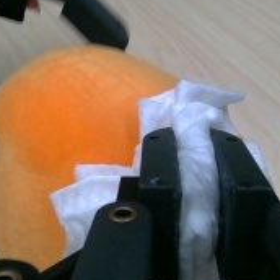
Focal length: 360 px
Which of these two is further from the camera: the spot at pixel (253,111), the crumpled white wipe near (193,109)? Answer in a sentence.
The spot at pixel (253,111) is farther.
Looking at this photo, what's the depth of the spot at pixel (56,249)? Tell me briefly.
About 11.6 cm from the camera.
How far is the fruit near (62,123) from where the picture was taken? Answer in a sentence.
The camera is 12.2 cm from the fruit near (62,123).
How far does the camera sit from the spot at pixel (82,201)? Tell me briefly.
Around 9.4 cm.
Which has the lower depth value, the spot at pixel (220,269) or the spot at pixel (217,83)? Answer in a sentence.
I'd say the spot at pixel (220,269).
